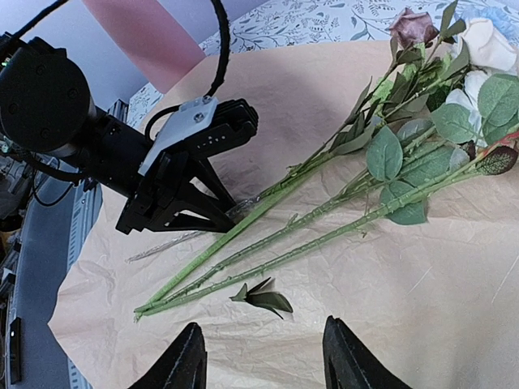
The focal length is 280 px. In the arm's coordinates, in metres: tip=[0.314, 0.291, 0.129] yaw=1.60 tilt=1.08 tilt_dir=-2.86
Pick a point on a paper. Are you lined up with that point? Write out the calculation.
Paper: pixel (426, 292)
Where the gripper would land if lowered straight down: (332, 339)
Offset right in the picture ≈ 0.073 m
Offset up in the picture ≈ 0.022 m
Picture right, in the arm's axes = (cos(yaw), sin(yaw)) = (cos(1.60), sin(1.60)) = (-0.029, 1.000)
Picture up, in the arm's axes = (-sin(yaw), cos(yaw)) = (-1.000, -0.029)
Move = offset right × picture right + offset up × picture up = 0.073 × (-0.029, 1.000) + 0.022 × (-1.000, -0.029) = (-0.024, 0.072) m
Goal = tip + move = (0.314, 0.291) + (-0.024, 0.072) = (0.290, 0.363) m
Distance to move = √((-0.024)² + 0.072²) = 0.076 m
Lined up (within 0.02 m)? 0.076 ≥ 0.02, so no
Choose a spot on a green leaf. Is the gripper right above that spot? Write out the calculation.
Green leaf: pixel (384, 154)
Where the gripper would land if lowered straight down: (332, 339)
Offset right in the picture ≈ 0.068 m
Offset up in the picture ≈ 0.128 m
Picture right, in the arm's axes = (cos(yaw), sin(yaw)) = (cos(1.60), sin(1.60)) = (-0.029, 1.000)
Picture up, in the arm's axes = (-sin(yaw), cos(yaw)) = (-1.000, -0.029)
Move = offset right × picture right + offset up × picture up = 0.068 × (-0.029, 1.000) + 0.128 × (-1.000, -0.029) = (-0.130, 0.064) m
Goal = tip + move = (0.314, 0.291) + (-0.130, 0.064) = (0.184, 0.355) m
Distance to move = √((-0.130)² + 0.064²) = 0.145 m
Lined up (within 0.02 m)? 0.145 ≥ 0.02, so no
